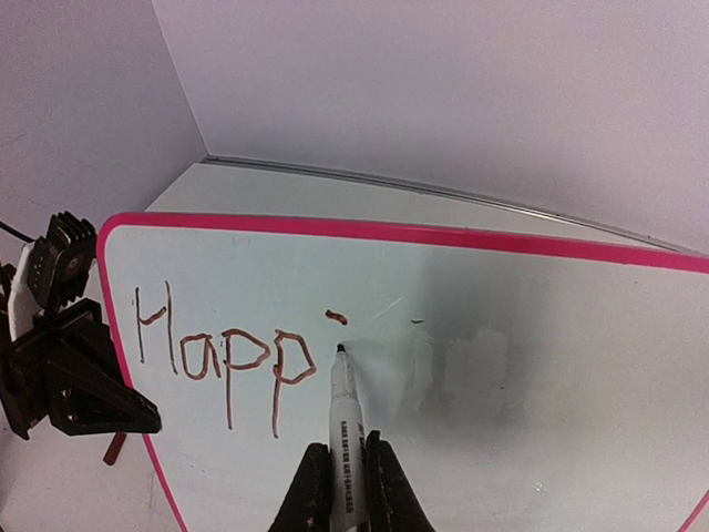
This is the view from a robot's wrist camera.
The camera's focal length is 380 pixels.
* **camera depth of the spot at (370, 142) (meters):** 0.593
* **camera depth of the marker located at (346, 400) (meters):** 0.107
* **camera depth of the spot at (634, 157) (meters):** 0.387
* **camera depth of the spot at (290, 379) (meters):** 0.162
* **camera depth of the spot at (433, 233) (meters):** 0.127
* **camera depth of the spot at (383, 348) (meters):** 0.145
